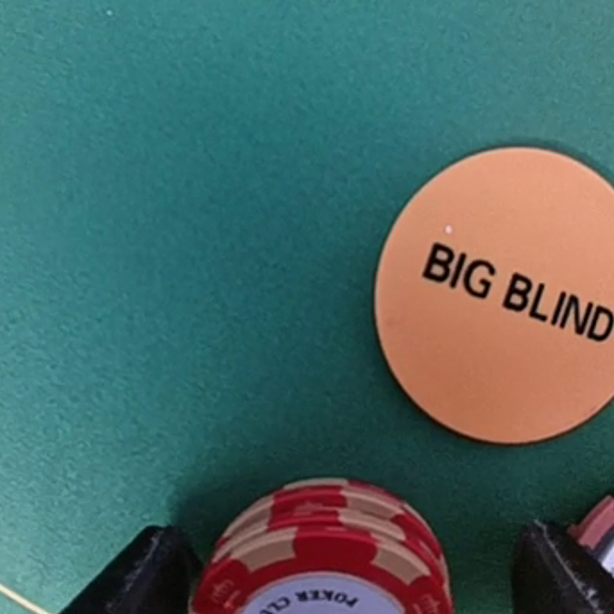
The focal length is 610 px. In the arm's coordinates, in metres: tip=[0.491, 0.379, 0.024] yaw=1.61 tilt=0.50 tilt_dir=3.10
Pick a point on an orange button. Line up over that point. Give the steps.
Orange button: at (516, 280)
Where the gripper would land: (350, 560)
Offset right in the image ≈ 0.028 m
Offset up in the image ≈ 0.047 m
Image right, in the arm's axes = (cos(yaw), sin(yaw)) = (cos(1.61), sin(1.61)) = (-0.039, 0.999)
Image up, in the arm's axes = (-sin(yaw), cos(yaw)) = (-0.999, -0.039)
Move = offset right · image right + offset up · image up = 0.028 · (-0.039, 0.999) + 0.047 · (-0.999, -0.039) = (-0.048, 0.026) m
Target = tip + move = (0.491, 0.379) + (-0.048, 0.026) = (0.443, 0.405) m
Length of the move = √((-0.048)² + 0.026²) = 0.055 m
Already lined up (within 0.02 m)? 0.055 ≥ 0.02, so no
